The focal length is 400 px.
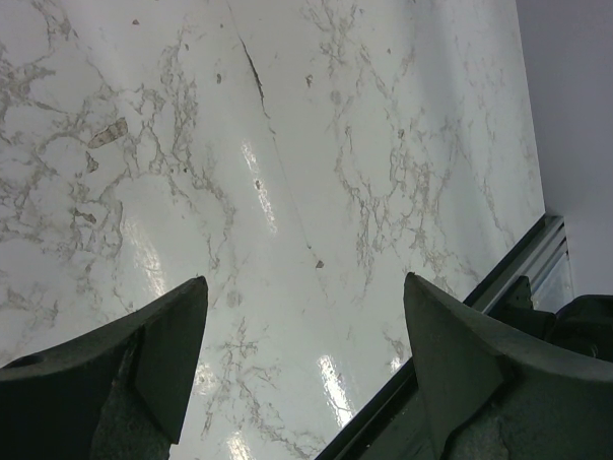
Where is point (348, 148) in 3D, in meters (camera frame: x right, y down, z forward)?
(0.038, -0.074, 0.363)

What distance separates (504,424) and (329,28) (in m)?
0.346

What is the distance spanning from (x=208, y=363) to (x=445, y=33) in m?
0.442

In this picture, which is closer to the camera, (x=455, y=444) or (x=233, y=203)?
(x=455, y=444)

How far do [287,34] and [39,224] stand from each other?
0.226 metres

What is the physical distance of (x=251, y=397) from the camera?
297mm

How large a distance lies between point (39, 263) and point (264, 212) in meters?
0.148

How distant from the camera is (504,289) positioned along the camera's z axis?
0.564m

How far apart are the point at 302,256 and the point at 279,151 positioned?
0.284 feet

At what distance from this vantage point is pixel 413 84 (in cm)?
42.7

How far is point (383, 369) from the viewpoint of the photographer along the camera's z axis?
1.307ft

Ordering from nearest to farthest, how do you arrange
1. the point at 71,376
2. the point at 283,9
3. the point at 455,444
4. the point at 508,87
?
1. the point at 71,376
2. the point at 455,444
3. the point at 283,9
4. the point at 508,87

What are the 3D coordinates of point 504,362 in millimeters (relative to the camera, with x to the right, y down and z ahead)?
(37, 24, 72)

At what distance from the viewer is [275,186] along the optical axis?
310 mm

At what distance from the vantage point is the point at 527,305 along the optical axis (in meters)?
0.610

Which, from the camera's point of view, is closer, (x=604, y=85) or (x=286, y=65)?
(x=286, y=65)

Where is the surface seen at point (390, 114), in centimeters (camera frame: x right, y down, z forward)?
(8.4, -11.6, 40.1)

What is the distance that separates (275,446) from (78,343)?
272mm

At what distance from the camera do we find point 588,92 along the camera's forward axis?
2.068ft

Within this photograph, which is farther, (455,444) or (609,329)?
(609,329)

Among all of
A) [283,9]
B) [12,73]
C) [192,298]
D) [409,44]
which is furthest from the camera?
[409,44]

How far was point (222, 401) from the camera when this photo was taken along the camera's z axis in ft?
0.925

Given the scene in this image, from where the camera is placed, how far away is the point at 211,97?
275mm
